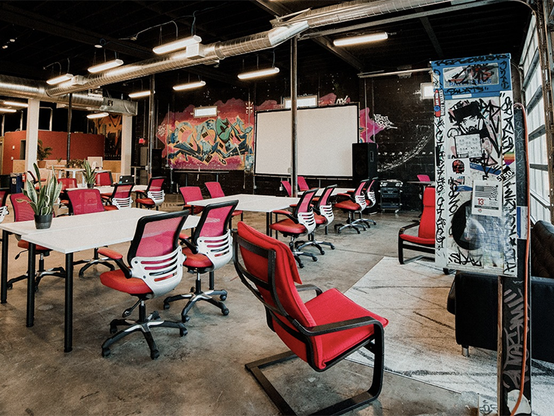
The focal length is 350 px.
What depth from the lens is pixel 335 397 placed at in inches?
75.3

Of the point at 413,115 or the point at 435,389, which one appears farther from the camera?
the point at 413,115

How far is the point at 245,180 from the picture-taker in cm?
1244

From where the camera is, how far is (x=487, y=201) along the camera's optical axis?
1.38 metres

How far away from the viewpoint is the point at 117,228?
9.76 ft

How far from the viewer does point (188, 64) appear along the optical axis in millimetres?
7701

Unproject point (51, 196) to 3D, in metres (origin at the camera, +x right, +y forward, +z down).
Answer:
(-1.92, 2.96, -0.10)

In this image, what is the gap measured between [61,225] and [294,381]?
2441mm

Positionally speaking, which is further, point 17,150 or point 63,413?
point 17,150

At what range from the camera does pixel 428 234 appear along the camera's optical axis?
4152mm

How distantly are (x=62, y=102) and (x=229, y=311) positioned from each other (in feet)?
38.7

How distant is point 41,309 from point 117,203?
334cm

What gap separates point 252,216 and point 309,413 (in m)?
7.24

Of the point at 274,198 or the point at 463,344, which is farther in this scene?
the point at 274,198

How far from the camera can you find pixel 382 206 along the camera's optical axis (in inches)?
372

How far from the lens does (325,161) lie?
10.5 m

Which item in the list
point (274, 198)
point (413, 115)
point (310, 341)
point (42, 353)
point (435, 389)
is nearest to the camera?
point (310, 341)

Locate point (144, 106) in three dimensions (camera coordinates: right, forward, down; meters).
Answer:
(-5.51, 14.49, -4.22)

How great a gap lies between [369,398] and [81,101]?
1336 cm

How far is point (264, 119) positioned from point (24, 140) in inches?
470

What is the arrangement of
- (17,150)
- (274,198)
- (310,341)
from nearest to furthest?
1. (310,341)
2. (274,198)
3. (17,150)

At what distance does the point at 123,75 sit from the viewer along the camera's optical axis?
9036 millimetres

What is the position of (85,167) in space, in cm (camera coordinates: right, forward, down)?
(-343, 623, -73)
